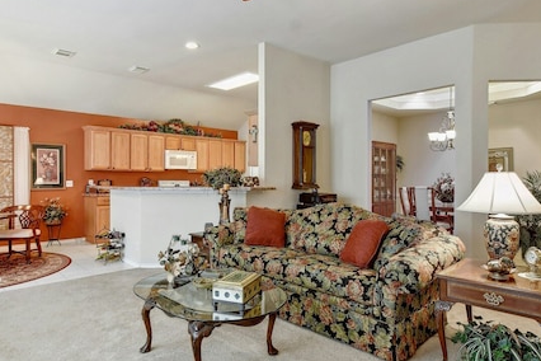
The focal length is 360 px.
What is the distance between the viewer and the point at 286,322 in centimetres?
301

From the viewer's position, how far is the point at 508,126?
799 cm

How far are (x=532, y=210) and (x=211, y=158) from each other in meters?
6.82

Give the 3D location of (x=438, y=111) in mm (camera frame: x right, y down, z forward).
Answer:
(3972, -1648, 8765)

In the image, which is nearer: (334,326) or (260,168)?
(334,326)

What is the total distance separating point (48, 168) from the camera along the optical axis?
21.2 ft

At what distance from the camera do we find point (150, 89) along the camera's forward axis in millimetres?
7074

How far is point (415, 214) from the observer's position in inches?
297

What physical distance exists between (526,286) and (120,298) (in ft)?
11.1

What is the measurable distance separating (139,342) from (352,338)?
1.55m

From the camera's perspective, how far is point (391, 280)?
7.70 feet

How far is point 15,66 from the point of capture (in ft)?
18.0

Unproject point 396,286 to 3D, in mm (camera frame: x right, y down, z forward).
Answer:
(790, 667, 2328)

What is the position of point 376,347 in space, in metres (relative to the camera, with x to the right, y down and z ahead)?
(0.70, 1.11, 2.46)

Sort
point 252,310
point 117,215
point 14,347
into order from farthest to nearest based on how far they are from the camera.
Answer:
point 117,215 → point 14,347 → point 252,310

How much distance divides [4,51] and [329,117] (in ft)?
16.4

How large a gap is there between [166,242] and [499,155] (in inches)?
285

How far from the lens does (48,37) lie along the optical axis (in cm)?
460

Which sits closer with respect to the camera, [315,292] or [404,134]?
[315,292]

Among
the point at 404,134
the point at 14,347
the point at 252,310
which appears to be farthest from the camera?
the point at 404,134

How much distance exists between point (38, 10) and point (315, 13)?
3068mm

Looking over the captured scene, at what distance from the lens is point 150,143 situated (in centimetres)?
738

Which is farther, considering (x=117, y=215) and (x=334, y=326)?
(x=117, y=215)
